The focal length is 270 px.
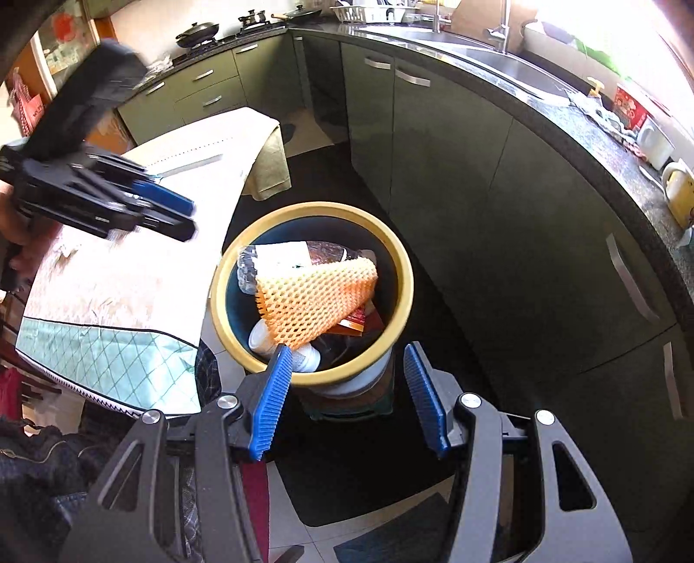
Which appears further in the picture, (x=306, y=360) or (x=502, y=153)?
(x=502, y=153)

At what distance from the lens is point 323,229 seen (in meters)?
0.357

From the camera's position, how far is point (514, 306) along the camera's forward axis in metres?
0.511

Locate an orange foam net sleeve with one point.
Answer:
(315, 297)

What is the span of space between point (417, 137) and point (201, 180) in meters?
0.552

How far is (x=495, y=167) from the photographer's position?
0.409 m

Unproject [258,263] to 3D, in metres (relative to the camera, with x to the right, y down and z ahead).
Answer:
(-0.099, -0.026, 0.300)

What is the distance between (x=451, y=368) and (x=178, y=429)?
2.887 ft

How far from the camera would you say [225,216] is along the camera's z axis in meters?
0.339

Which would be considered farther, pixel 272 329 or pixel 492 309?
pixel 492 309

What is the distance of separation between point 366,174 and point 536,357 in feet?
3.295

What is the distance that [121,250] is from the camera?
0.288 meters

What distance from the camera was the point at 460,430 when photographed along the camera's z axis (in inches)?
2.68

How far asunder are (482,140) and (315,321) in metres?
0.450

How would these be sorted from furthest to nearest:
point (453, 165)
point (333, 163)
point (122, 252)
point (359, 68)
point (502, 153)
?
1. point (333, 163)
2. point (359, 68)
3. point (453, 165)
4. point (502, 153)
5. point (122, 252)

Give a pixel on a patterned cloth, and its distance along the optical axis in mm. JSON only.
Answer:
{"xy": [130, 269], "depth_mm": 268}

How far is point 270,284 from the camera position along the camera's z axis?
0.810 ft

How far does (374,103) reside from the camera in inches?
28.84

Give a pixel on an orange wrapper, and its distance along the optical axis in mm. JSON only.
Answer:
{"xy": [362, 323], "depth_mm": 316}

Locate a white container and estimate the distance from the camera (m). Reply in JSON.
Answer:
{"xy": [265, 338], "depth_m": 0.276}

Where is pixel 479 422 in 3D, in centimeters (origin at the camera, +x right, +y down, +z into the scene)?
(4.0, 4.1, 6.4)

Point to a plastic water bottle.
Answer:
[278,256]

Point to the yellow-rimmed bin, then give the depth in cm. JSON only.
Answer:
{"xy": [401, 271], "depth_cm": 28.6}
